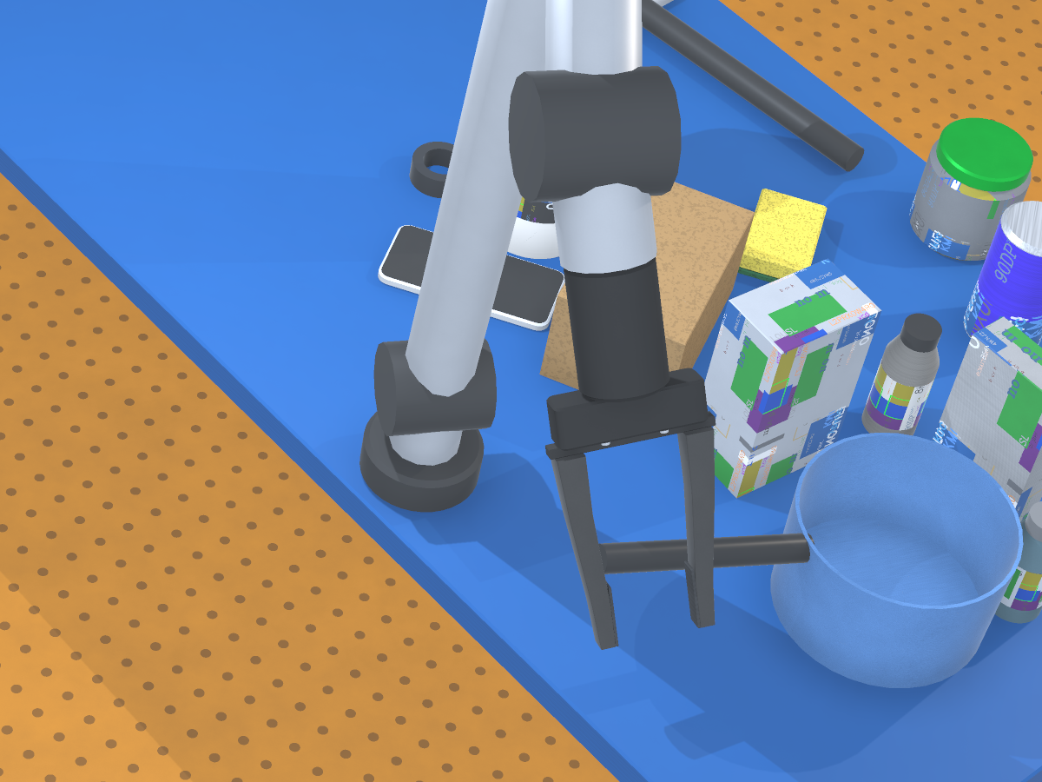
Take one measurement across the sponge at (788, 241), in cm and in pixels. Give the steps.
True size ≈ 5.7 cm
Opposite edges: (749, 230), (814, 248)
Size in the image = √((814 - 749)² + (248 - 230)²) = 67 px
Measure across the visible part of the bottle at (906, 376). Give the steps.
True size ≈ 4.3 cm
Opposite edges: (878, 367), (931, 385)
Size in the image = √((931 - 878)² + (385 - 367)²) = 56 px
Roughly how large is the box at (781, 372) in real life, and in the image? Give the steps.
True size ≈ 19.2 cm
Opposite edges: (739, 496), (820, 262)
Size in the image = √((820 - 739)² + (496 - 262)²) = 248 px
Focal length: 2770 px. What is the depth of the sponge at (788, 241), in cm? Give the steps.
Distance = focal length × true size / size in the image = 2770 × 5.7 / 67 = 235.7 cm
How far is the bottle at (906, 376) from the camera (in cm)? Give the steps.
Distance = focal length × true size / size in the image = 2770 × 4.3 / 56 = 212.7 cm
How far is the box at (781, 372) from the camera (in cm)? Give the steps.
Distance = focal length × true size / size in the image = 2770 × 19.2 / 248 = 214.5 cm
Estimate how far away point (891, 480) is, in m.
2.111
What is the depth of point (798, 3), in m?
3.604
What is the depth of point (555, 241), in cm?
228.3
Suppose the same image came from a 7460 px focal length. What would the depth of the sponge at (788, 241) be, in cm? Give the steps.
Distance = focal length × true size / size in the image = 7460 × 5.7 / 67 = 634.7 cm
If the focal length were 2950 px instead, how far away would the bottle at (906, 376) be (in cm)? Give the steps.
Distance = focal length × true size / size in the image = 2950 × 4.3 / 56 = 226.5 cm
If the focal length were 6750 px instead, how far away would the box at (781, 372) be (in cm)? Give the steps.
Distance = focal length × true size / size in the image = 6750 × 19.2 / 248 = 522.6 cm
